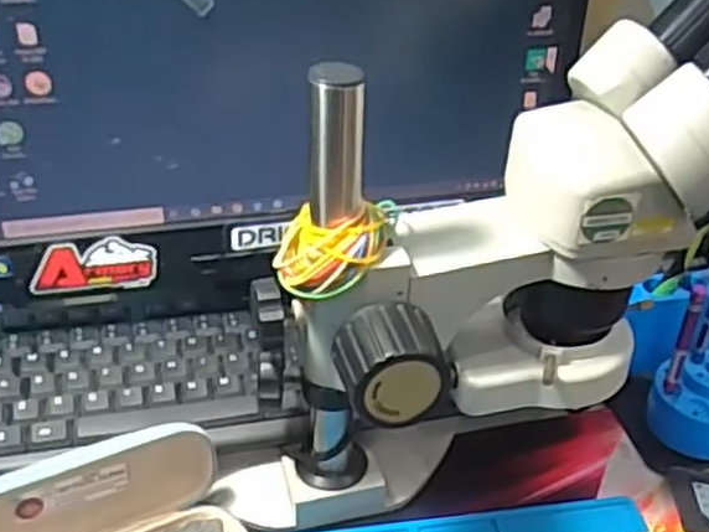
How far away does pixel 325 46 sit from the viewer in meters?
0.506

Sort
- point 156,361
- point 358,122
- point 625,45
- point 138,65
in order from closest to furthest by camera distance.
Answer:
point 358,122 < point 625,45 < point 138,65 < point 156,361

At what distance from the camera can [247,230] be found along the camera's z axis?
54.5cm

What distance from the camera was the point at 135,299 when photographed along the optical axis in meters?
0.589

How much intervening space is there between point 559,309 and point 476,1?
0.185 m

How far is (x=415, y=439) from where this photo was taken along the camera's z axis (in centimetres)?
54.6

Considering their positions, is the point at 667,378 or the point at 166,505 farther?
the point at 667,378

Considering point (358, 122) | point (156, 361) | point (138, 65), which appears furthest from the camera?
point (156, 361)

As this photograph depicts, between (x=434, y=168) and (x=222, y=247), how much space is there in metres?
0.142

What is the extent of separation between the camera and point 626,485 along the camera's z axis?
53.8cm

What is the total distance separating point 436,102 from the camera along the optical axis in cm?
53.7

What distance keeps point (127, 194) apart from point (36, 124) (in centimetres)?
5.9

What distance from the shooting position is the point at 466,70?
0.531m

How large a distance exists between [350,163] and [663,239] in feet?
0.525

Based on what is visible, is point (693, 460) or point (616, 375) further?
point (693, 460)

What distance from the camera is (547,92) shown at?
548 millimetres

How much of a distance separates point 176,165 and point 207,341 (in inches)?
4.53

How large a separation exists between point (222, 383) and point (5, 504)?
0.459 ft

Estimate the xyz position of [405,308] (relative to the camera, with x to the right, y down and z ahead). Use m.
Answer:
(0.026, 0.021, 0.412)

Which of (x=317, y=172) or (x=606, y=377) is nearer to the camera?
(x=317, y=172)

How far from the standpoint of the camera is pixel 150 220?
0.527 metres

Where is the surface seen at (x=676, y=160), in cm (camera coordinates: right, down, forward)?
(14.8, -4.8, 38.7)

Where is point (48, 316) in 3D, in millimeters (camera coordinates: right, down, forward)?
(-194, 35, 568)
